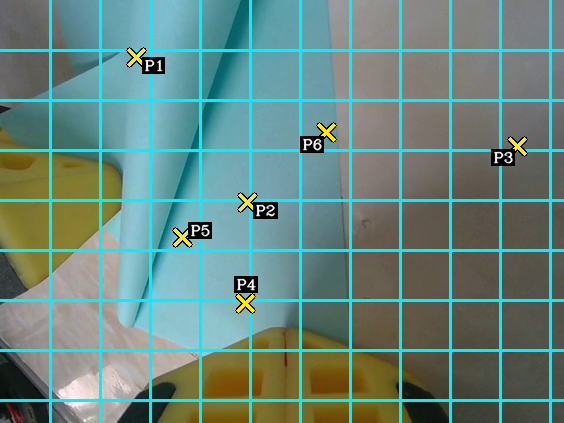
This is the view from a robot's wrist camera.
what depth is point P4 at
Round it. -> 4 in
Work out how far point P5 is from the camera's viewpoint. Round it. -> 4 in
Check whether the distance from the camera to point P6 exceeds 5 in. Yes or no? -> no
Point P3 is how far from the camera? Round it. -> 2 in
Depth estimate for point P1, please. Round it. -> 3 in
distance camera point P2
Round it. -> 3 in
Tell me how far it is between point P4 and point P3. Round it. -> 3 in
